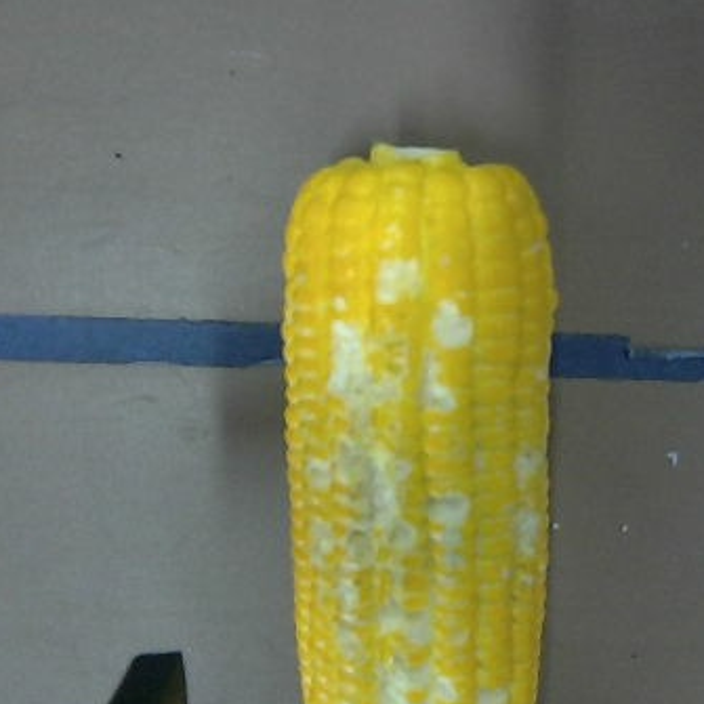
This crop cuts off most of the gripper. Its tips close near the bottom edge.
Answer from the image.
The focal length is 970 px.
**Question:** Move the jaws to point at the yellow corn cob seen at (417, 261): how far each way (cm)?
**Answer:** Left 1.0 centimeters, up 6.7 centimeters.

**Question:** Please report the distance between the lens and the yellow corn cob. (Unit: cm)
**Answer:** 16.1 centimeters.

